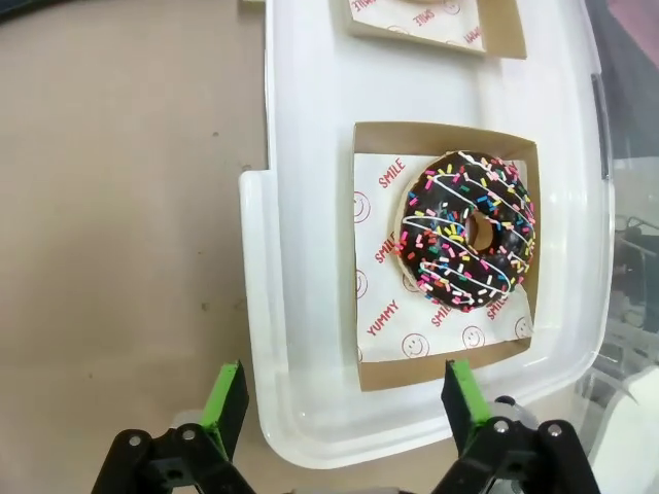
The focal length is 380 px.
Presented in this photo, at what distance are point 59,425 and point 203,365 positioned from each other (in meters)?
0.127

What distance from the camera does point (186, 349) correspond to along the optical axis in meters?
0.200

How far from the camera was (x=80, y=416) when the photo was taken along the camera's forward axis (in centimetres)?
19.8

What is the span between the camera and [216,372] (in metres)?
0.204

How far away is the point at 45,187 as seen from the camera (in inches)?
7.02

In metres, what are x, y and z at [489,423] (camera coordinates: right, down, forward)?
(0.046, 0.046, 0.091)

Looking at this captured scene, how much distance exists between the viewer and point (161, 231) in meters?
0.191

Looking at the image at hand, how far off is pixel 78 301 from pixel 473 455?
0.702 ft

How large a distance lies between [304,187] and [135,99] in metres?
0.110

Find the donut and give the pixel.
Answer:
(470,232)

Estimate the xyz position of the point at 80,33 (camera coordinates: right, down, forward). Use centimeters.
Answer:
(-15.0, -13.9, 16.6)

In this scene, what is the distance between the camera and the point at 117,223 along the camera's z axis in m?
0.187

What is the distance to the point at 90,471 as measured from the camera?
20.4 centimetres

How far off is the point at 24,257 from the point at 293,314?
0.176 meters

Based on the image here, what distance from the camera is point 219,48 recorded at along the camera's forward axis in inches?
7.15
